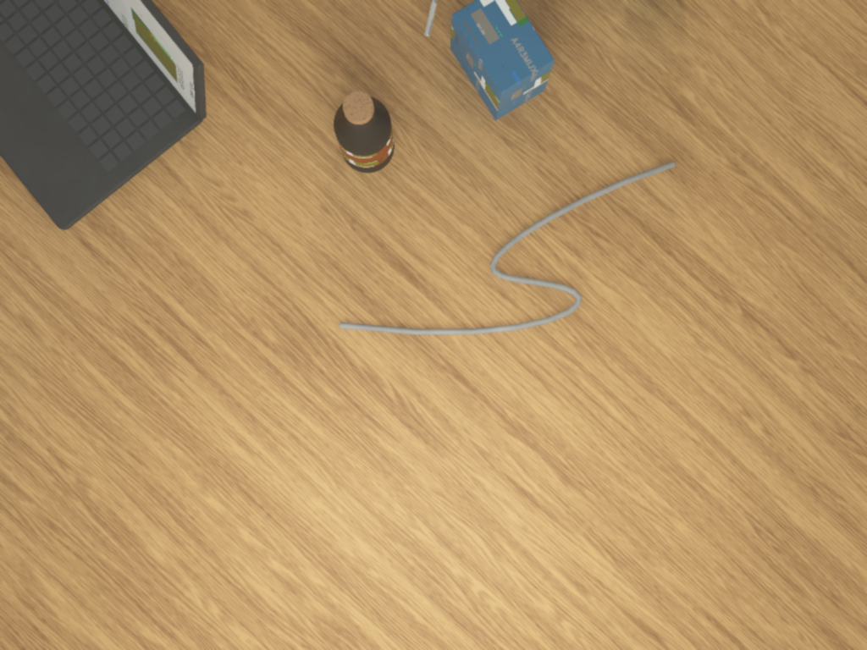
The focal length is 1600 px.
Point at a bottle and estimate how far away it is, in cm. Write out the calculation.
Position in the image: (364, 132)
Opposite edges: (338, 140), (390, 123)
Span in pixels = sqrt((390 - 338)^2 + (140 - 123)^2) = 55 px
Real span: about 5.7 cm
Distance from the camera = focal length * real span / span in pixels = 1600 * 5.7 / 55 = 165.8 cm
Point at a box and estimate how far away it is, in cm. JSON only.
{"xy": [500, 53], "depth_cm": 165.4}
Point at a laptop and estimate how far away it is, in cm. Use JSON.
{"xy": [91, 96], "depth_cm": 179.4}
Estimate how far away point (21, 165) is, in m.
1.79
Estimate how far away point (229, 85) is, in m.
1.81
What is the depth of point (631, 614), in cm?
177.2
